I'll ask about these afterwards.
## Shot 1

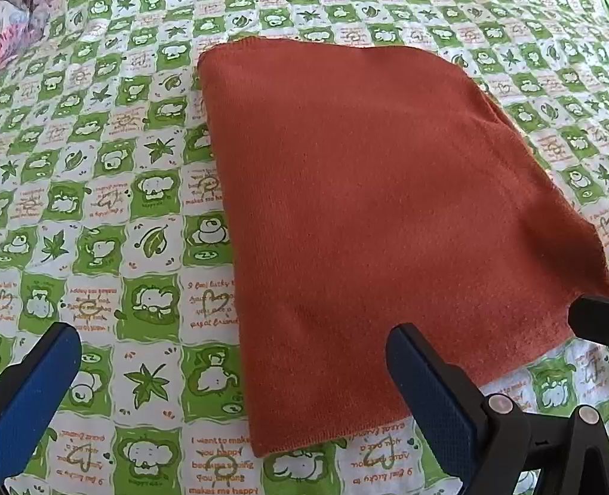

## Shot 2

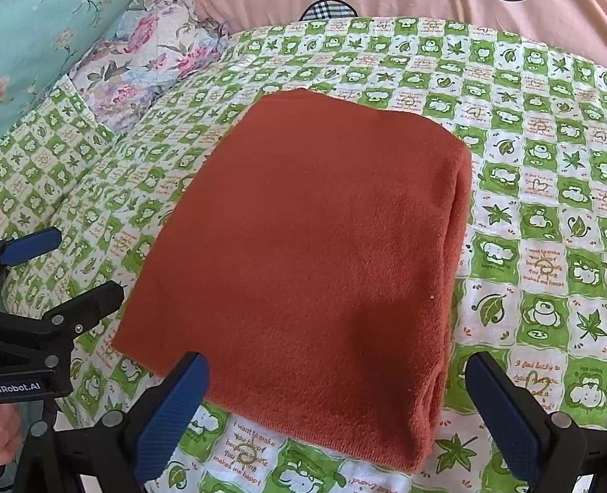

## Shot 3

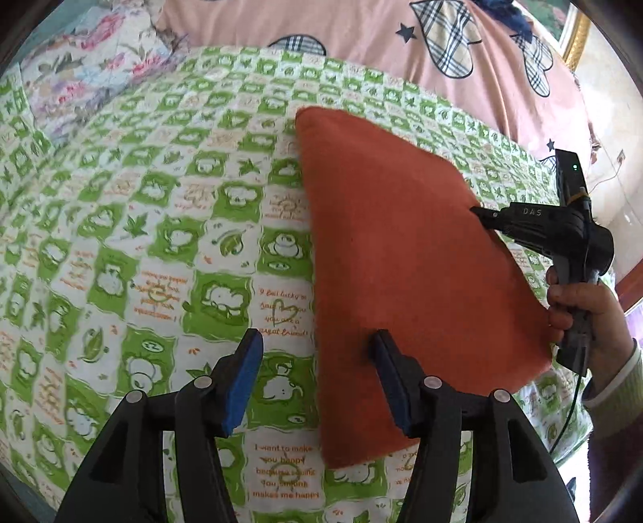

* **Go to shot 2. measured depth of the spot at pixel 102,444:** 0.054 m.
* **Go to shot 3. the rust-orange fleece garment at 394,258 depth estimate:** 0.143 m.
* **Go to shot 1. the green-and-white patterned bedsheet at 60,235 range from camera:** 0.226 m.
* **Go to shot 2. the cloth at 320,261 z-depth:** 0.188 m.
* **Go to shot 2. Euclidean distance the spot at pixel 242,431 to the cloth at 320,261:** 0.120 m.
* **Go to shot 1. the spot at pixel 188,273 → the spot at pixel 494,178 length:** 0.206 m.
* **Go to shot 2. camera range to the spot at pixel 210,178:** 0.254 m.
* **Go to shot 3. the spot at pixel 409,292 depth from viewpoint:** 0.137 m.
